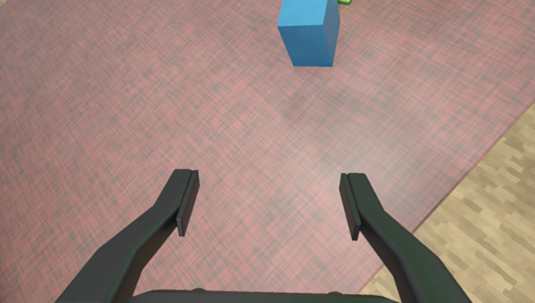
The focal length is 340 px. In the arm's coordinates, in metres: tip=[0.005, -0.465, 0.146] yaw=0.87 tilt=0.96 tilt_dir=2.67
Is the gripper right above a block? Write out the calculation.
Block: pixel (310, 31)
Going straight down, the gripper lands at: (332, 237)
Gap right in the image ≈ -0.007 m
Gap up in the image ≈ 0.215 m
Image right, in the arm's axes = (cos(yaw), sin(yaw)) = (cos(0.87), sin(0.87)) = (0.645, 0.764)
Image up, in the arm's axes = (-sin(yaw), cos(yaw)) = (-0.764, 0.645)
Move = gap right × image right + gap up × image up = -0.007 × (0.645, 0.764) + 0.215 × (-0.764, 0.645) = (-0.169, 0.133) m
Goal = tip + move = (0.005, -0.465) + (-0.169, 0.133) = (-0.164, -0.332) m
Length of the move = √((-0.169)² + 0.133²) = 0.215 m
Lined up (within 0.02 m)? 0.215 ≥ 0.02, so no
